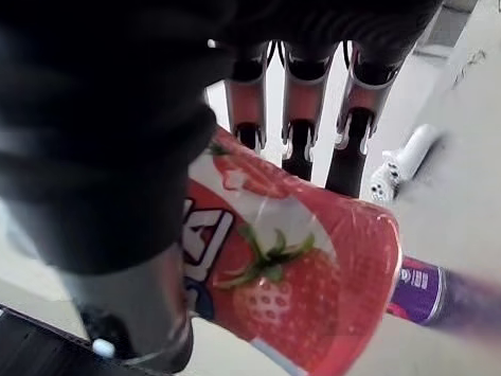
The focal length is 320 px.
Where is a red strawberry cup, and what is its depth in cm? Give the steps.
Pixel: (292, 263)
Opposite edges: (240, 337), (313, 187)
Span in the image = √((313 − 240)² + (337 − 187)²) = 167 px
True span ≈ 4.8 cm
Distance = focal length × true span ÷ span in the image = 320 × 4.8 ÷ 167 = 9.2 cm
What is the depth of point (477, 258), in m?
0.28
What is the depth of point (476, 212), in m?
0.32
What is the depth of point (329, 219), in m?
0.09
